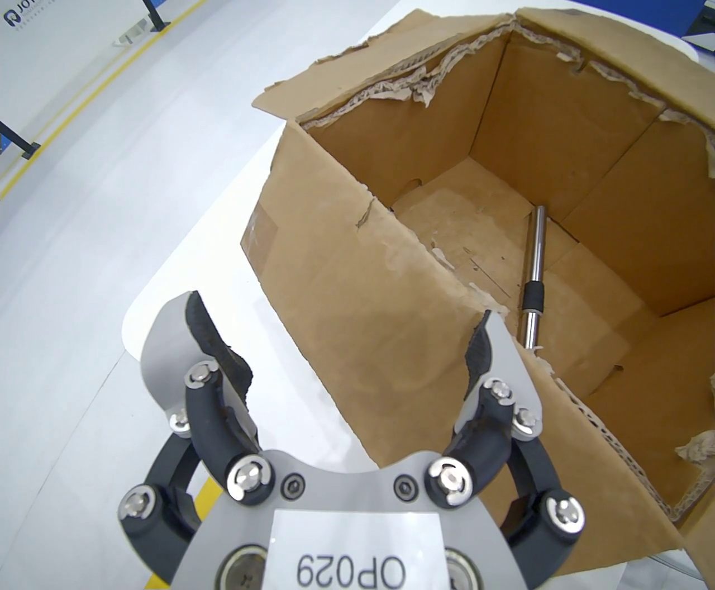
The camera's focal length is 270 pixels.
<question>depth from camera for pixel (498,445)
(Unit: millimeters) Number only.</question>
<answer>68</answer>
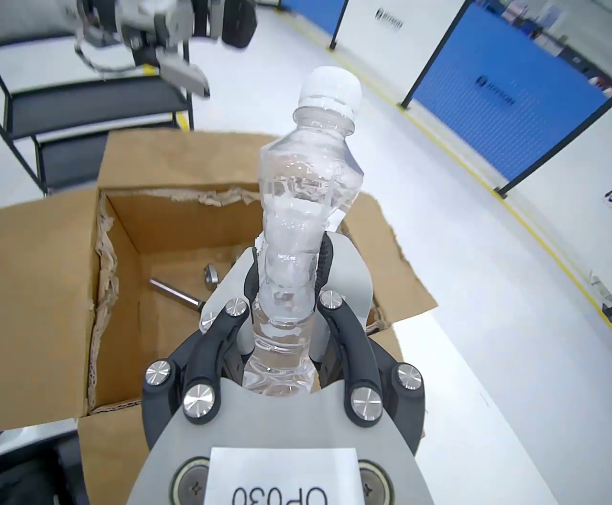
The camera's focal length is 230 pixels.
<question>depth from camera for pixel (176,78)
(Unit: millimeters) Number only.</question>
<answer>207</answer>
